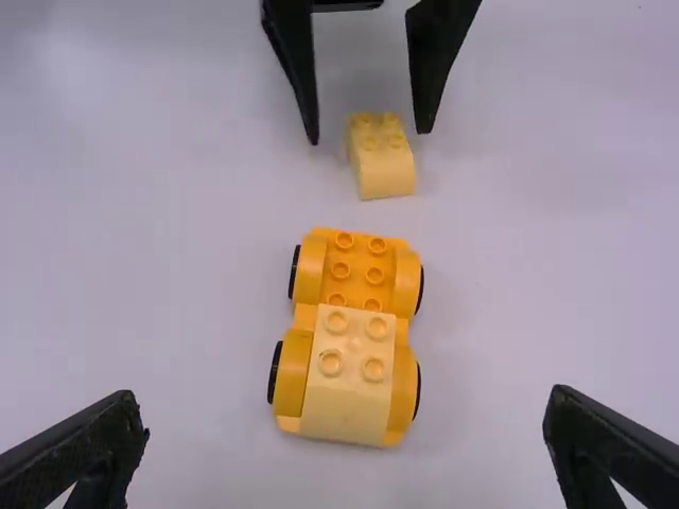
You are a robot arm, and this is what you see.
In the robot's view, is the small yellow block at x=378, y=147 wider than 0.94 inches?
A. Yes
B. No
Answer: A.
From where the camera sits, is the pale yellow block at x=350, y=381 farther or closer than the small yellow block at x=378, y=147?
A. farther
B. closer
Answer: B.
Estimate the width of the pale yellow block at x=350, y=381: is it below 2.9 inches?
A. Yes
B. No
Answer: A.
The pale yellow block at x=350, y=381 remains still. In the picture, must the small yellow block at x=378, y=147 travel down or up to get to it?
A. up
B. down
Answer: B.
